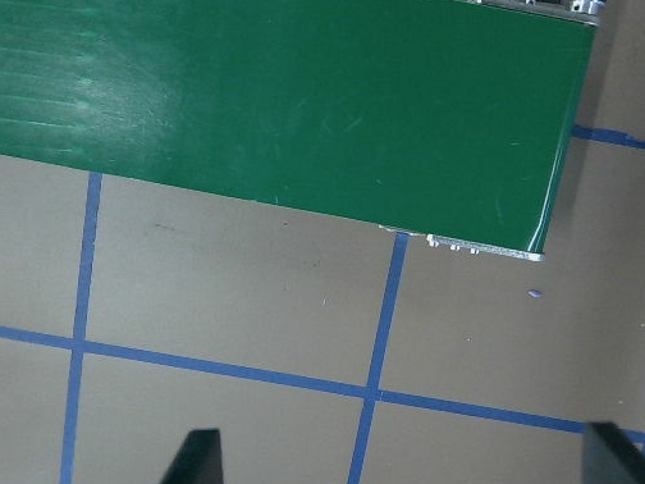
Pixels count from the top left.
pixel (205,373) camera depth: 0.498 m
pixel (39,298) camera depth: 0.493 m
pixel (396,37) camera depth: 0.365 m
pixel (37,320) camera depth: 0.498 m
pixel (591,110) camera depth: 0.432 m
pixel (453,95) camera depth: 0.370 m
